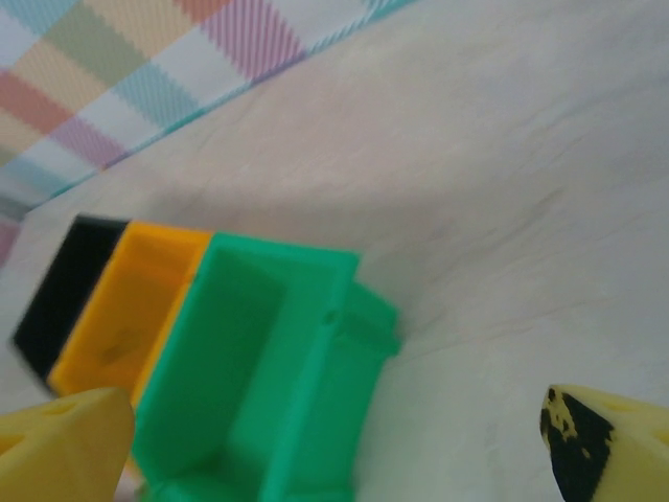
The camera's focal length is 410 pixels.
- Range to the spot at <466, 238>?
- 0.263 m
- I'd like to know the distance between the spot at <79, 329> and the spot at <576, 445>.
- 0.355 m
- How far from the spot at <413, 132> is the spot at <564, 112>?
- 0.106 m
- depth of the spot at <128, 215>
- 0.542 m
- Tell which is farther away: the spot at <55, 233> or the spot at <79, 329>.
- the spot at <55, 233>
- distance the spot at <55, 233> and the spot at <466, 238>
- 0.665 m
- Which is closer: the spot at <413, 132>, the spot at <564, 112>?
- the spot at <564, 112>
